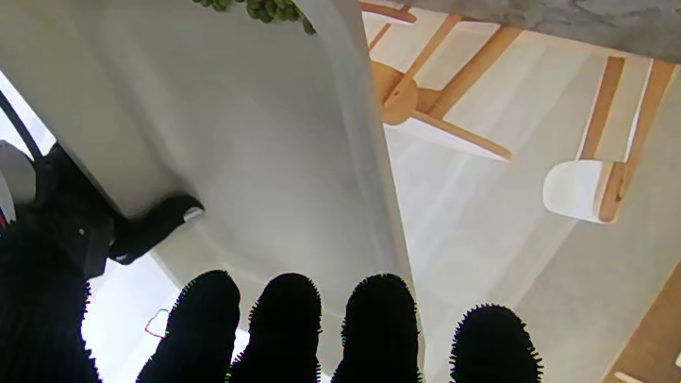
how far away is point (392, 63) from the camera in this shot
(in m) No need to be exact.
Roughly 0.52 metres.
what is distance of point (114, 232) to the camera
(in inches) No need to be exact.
Roughly 13 inches.
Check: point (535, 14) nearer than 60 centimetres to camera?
Yes.
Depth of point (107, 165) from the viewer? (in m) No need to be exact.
Roughly 0.31 metres.
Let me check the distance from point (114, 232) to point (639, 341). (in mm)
Roughly 343 millimetres.
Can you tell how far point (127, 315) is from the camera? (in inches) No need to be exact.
Roughly 19 inches.
